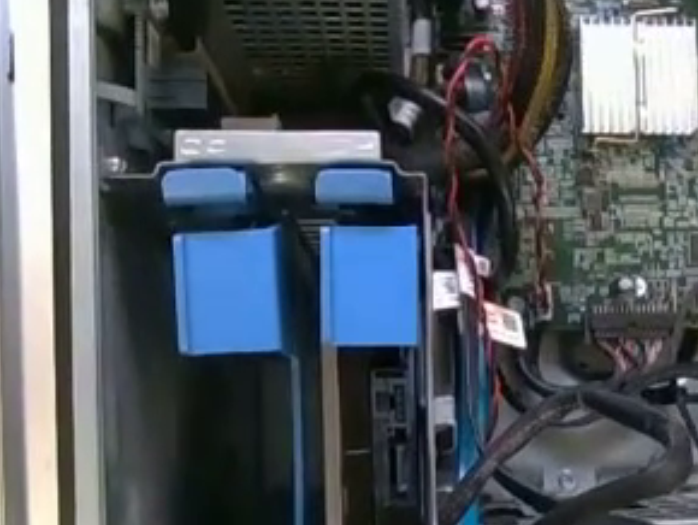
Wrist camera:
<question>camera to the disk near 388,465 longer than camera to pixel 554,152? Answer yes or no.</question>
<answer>No.</answer>
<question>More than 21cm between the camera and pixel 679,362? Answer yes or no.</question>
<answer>Yes.</answer>
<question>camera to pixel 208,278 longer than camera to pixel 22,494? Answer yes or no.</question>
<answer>No.</answer>
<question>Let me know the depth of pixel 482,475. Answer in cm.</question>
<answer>It's roughly 22.2cm from the lens.</answer>
